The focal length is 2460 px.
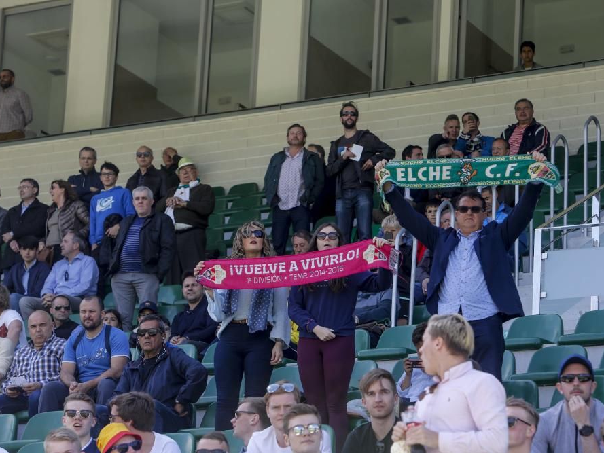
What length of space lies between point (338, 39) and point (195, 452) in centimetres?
1688

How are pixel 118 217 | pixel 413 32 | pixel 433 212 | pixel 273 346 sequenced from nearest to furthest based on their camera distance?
1. pixel 273 346
2. pixel 433 212
3. pixel 118 217
4. pixel 413 32

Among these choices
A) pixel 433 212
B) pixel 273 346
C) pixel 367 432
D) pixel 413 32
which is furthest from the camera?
pixel 413 32

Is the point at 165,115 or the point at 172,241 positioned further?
the point at 165,115

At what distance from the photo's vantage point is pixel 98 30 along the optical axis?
33072mm

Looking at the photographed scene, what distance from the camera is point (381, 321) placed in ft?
64.0

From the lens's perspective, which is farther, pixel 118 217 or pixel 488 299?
pixel 118 217

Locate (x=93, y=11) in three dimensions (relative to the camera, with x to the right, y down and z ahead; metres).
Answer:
(-2.82, -2.90, 33.29)

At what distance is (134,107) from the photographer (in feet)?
106

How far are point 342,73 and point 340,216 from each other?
7.27 metres

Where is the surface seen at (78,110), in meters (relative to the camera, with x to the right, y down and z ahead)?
(-2.98, -1.55, 32.79)

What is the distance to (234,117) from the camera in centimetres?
3057

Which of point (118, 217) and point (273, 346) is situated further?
point (118, 217)

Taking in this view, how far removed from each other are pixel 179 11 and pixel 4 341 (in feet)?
46.8

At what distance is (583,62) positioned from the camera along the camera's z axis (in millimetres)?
26833

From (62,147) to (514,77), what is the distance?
24.4ft

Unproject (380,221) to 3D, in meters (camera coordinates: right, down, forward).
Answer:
(0.76, -0.05, 23.94)

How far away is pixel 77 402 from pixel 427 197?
8049 mm

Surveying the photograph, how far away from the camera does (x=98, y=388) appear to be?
17286 millimetres

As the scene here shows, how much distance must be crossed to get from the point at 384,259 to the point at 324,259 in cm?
47

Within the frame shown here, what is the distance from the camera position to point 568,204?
22.6 metres

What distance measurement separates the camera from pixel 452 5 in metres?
28.6

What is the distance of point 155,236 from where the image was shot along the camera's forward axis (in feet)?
73.5
